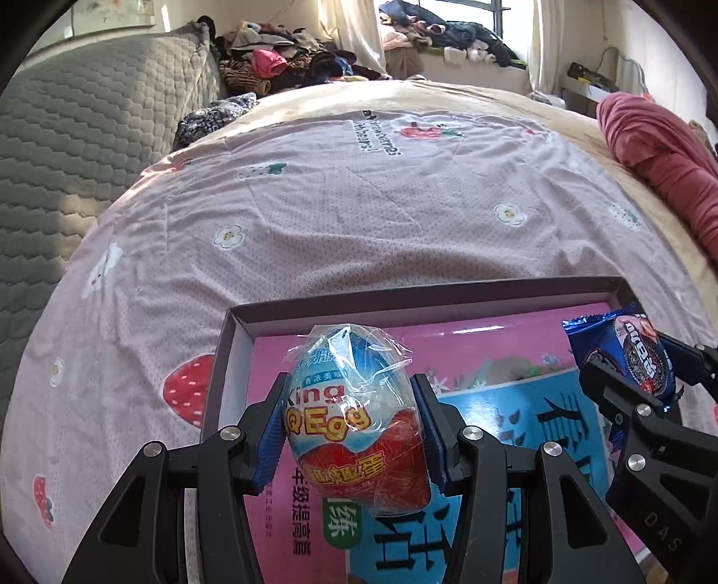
Pixel (x=556, y=279) appears at a camera distance of 6.1in.
Pixel (x=437, y=181) appears at a camera distance of 10.5in.
The strawberry-print bedspread near (x=359, y=215) appears at a camera distance of 9.4in.
The egg near (x=356, y=418) appears at a camera distance of 3.1in.
Pixel (x=527, y=244) appears at a camera distance of 8.0in.
Pixel (x=199, y=102) appears at a camera distance of 29.3in.
Relative to the camera, pixel (x=455, y=103) sits at a depth of 23.8in.
The distance from the egg near (x=356, y=418) to pixel (x=527, y=244) is 8.4in.
